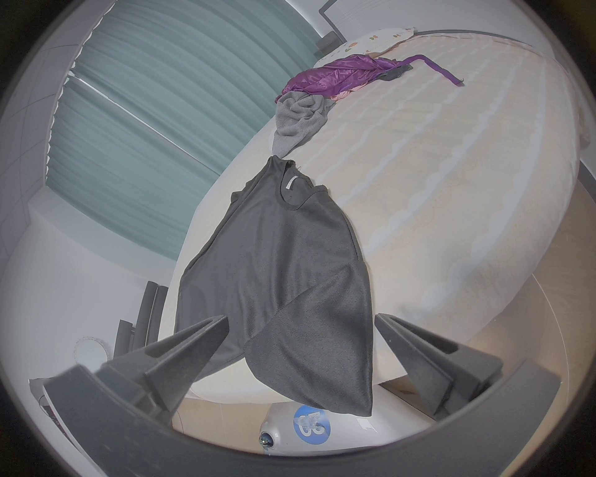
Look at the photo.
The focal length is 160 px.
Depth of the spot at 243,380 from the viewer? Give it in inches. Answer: 7.1
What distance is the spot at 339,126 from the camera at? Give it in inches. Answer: 12.0
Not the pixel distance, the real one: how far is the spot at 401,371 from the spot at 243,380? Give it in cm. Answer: 21.1
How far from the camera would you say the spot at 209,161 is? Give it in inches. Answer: 56.0
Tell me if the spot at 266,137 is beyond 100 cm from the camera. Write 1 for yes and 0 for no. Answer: 0
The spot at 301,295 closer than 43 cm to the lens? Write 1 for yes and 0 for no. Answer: 1
